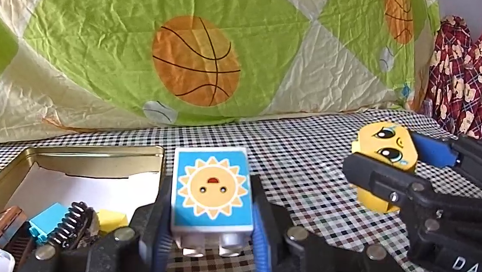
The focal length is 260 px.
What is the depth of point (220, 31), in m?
0.439
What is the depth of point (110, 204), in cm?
26.8
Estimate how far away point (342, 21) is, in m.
0.494
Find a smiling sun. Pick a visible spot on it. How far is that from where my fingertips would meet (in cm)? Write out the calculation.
Where the fingertips would meet: pixel (210, 185), depth ≈ 13.1 cm
Smiling sun: pixel (212, 185), depth ≈ 10.1 cm
Forward = object depth - fingertip depth = 10.1 - 13.1 = -3.0 cm
Right of the fingertips ≈ 0.1 cm
Down from the fingertips ≈ -0.8 cm
Straight-line distance = √(forward² + right² + down²) = √((-3.0)² + 0.1² + (-0.8)²) = 3.1 cm
